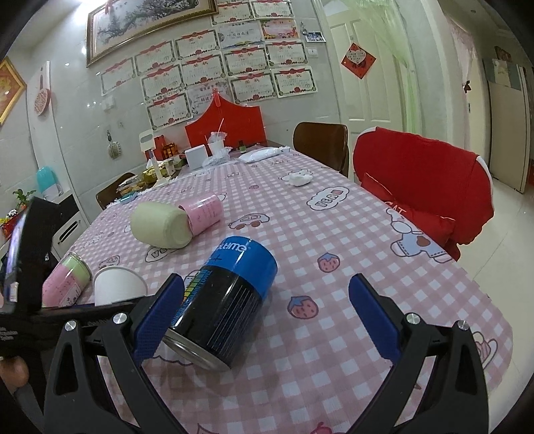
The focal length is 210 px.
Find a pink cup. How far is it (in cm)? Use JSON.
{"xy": [204, 210], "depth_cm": 32.8}
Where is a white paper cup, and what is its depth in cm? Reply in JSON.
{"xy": [217, 145], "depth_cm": 84.6}
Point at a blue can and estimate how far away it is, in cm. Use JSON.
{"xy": [225, 295], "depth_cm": 14.0}
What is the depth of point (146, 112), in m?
1.013
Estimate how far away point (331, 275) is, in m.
0.209
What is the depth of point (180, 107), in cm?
105.7
